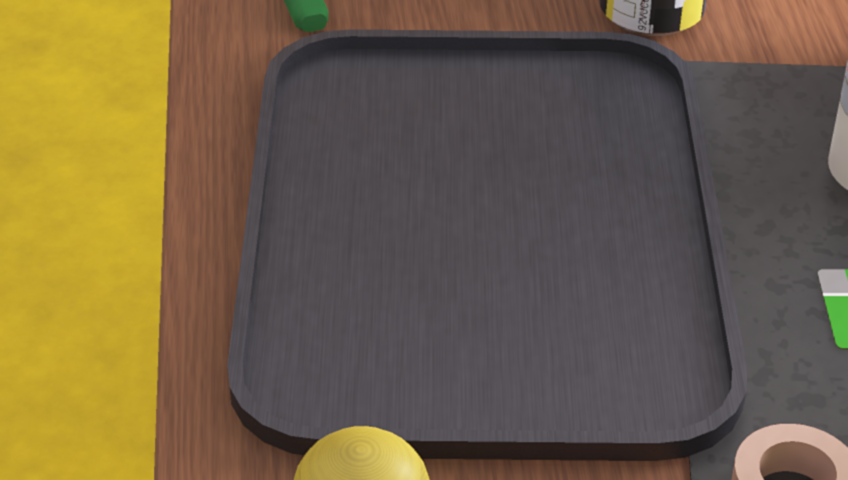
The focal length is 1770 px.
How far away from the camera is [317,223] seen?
874 mm

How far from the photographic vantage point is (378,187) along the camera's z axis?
896 mm

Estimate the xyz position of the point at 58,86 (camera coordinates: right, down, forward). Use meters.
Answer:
(-0.408, -0.171, 1.972)

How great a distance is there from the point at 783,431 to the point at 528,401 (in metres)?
0.11

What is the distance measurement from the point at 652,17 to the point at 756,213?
0.16 metres

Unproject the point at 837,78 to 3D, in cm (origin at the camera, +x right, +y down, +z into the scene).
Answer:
(22.8, -8.9, 97.4)

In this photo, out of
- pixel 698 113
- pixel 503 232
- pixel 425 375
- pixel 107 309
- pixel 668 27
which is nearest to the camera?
pixel 425 375

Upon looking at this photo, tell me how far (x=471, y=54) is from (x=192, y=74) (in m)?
0.15

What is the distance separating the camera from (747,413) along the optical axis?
30.87 inches

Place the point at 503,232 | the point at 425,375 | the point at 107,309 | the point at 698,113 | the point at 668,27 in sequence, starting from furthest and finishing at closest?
the point at 107,309, the point at 668,27, the point at 698,113, the point at 503,232, the point at 425,375

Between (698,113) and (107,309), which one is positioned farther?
(107,309)

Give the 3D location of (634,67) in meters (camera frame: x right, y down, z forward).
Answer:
(0.116, -0.095, 0.975)

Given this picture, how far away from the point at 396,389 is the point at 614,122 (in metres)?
0.23

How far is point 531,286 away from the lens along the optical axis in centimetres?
84.1

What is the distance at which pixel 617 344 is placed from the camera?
0.81 metres

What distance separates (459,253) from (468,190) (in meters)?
0.05

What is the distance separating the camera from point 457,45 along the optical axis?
3.231 ft

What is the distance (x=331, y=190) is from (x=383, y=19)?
16.3cm

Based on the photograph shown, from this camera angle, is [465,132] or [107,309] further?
[107,309]

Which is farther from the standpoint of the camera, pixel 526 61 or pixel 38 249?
pixel 38 249

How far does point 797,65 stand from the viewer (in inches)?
38.69

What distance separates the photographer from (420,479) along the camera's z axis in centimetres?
70.0

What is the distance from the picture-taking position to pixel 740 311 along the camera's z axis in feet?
2.73
